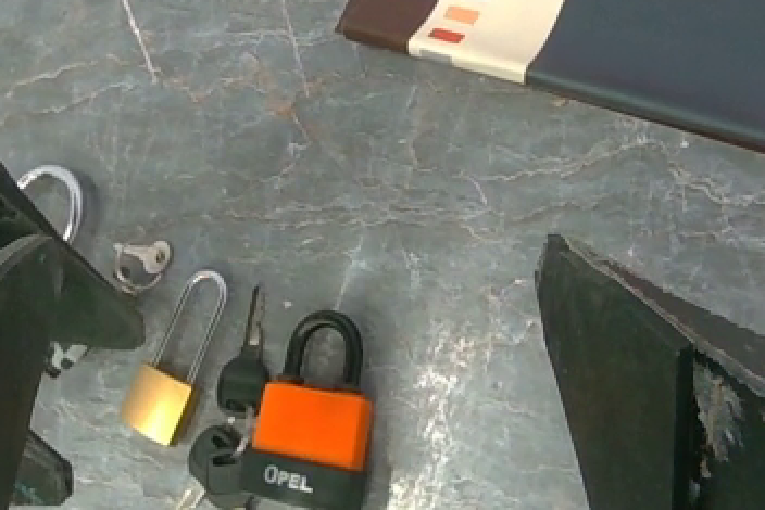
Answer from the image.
the padlock near 305,456 how wide
In millimeters, please. -> Around 42mm across.
Let me know the length of the padlock near 305,456. In millimeters, please. -> It's 70mm long.
What's the range from the camera to the padlock near 305,456 in millimeters? -> Estimated at 307mm.
